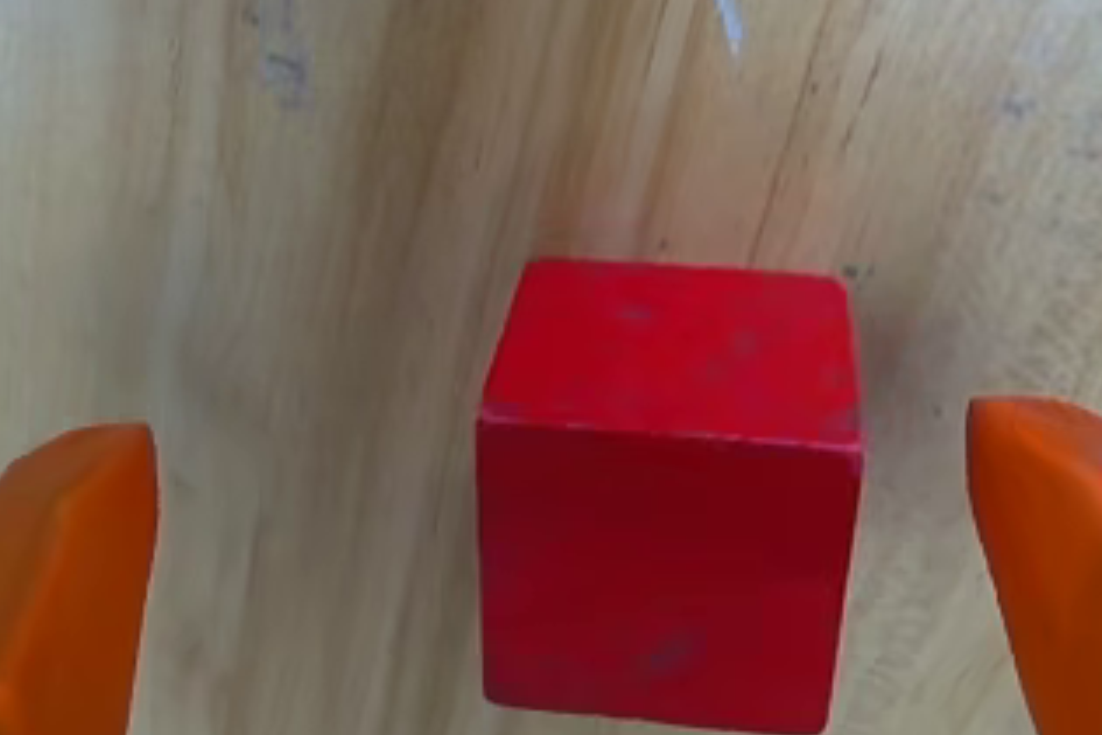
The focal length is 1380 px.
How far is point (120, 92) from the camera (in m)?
0.175
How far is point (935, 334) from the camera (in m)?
0.172
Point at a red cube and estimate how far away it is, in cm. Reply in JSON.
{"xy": [673, 418], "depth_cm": 14.1}
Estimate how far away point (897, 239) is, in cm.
16.7
